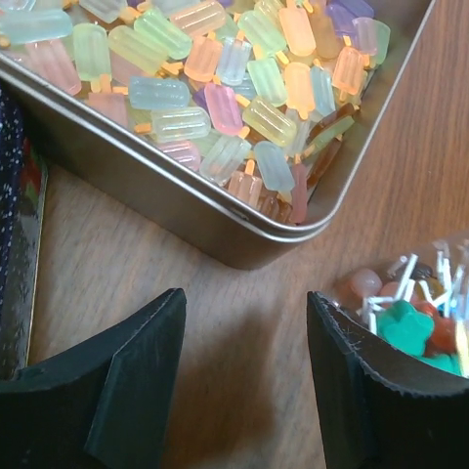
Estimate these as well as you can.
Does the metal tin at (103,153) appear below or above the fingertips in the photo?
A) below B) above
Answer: B
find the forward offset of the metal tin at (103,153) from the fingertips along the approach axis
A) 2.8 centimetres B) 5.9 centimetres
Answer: A
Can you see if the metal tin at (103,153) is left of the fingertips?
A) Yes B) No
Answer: A
